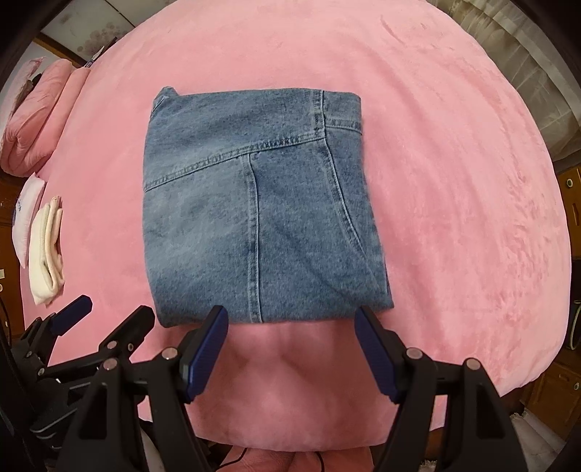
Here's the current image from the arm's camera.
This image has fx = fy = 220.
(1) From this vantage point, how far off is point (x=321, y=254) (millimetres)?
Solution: It's 208 mm away.
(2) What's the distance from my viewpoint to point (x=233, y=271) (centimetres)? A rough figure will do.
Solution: The depth is 22 cm.
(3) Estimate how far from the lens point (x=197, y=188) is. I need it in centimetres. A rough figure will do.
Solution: I'd estimate 23 cm.
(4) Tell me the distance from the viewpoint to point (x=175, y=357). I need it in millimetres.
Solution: That's 71 mm.
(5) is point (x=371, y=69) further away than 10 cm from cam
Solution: yes
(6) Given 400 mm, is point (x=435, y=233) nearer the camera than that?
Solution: yes
